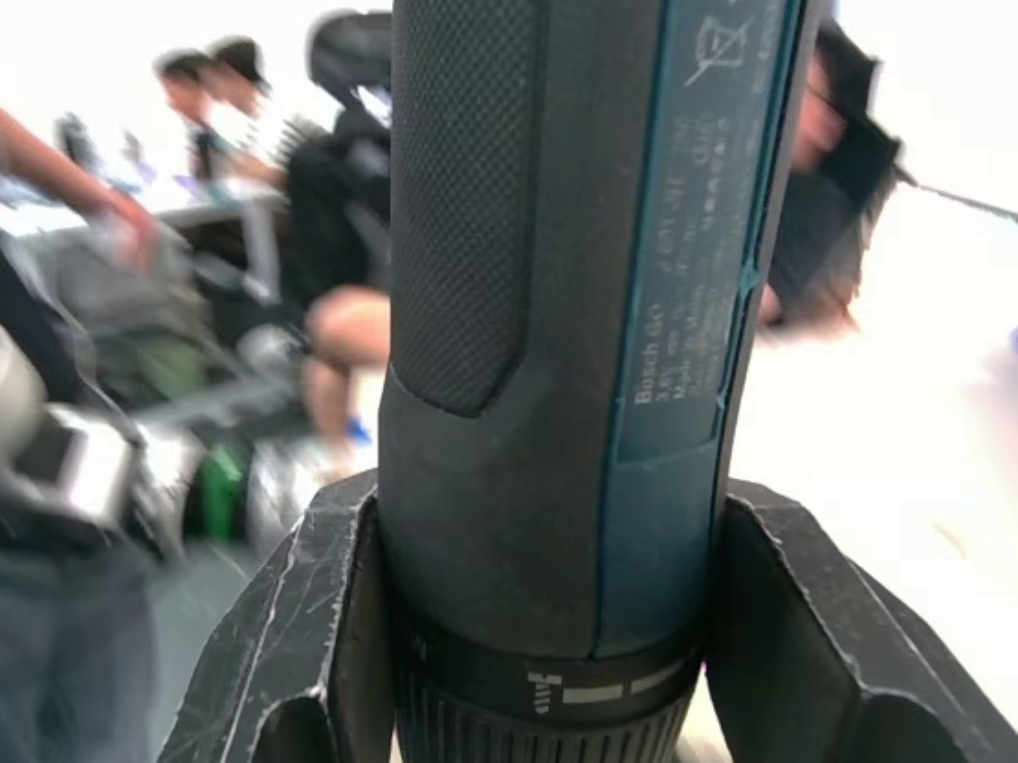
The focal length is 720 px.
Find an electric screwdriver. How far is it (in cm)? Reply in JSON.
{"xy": [597, 120], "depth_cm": 5.4}
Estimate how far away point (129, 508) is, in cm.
36.2
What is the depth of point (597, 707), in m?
0.073
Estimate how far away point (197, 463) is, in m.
0.376
